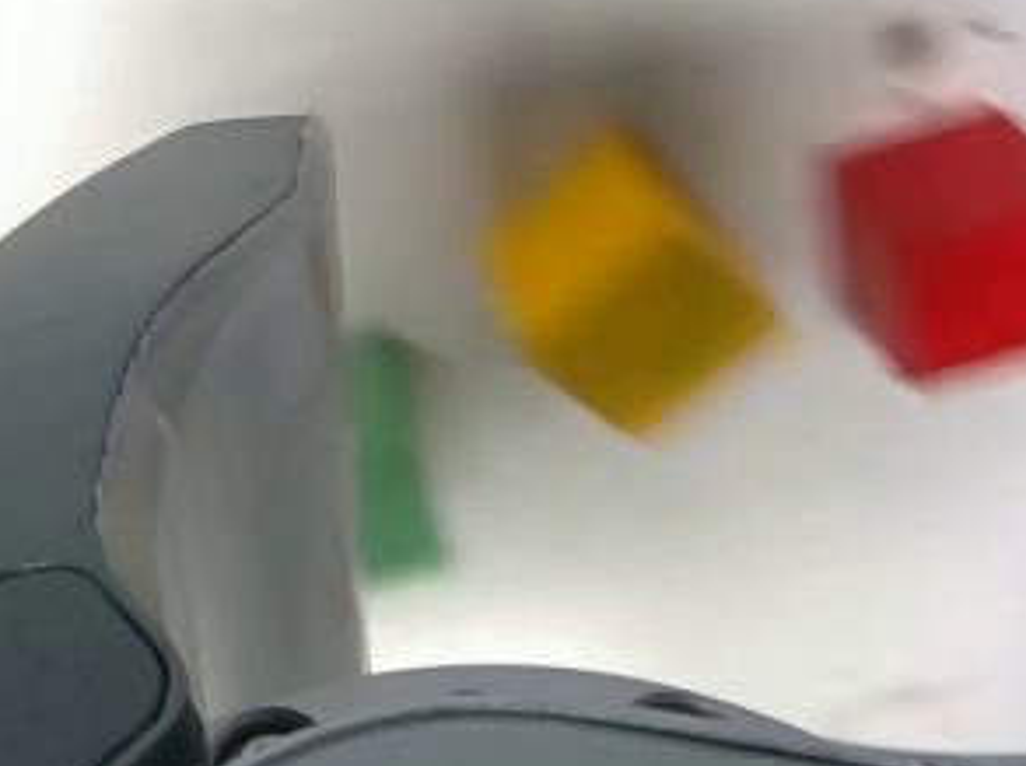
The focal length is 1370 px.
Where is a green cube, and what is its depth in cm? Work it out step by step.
Position in the image: (400, 452)
Opposite edges: (388, 332), (402, 580)
Span in the image = sqrt((402 - 388)^2 + (580 - 332)^2) = 248 px
Actual span: about 5.6 cm
Distance = focal length * actual span / span in the image = 1370 * 5.6 / 248 = 30.9 cm
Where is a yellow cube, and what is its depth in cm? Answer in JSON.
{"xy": [628, 285], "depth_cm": 26.5}
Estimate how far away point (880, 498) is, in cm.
36.3
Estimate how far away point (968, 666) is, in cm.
40.7
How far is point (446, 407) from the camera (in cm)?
33.0
